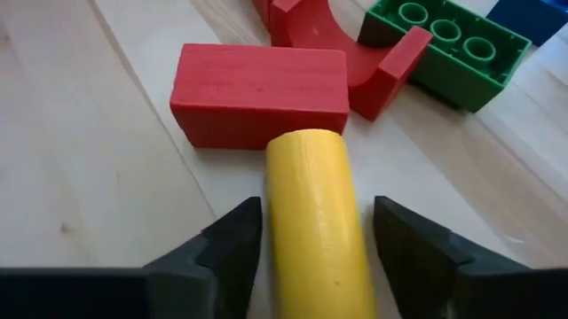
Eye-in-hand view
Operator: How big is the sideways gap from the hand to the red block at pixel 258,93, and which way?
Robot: left: 2.0 cm
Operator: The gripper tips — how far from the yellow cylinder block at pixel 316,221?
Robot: approx. 2.3 cm
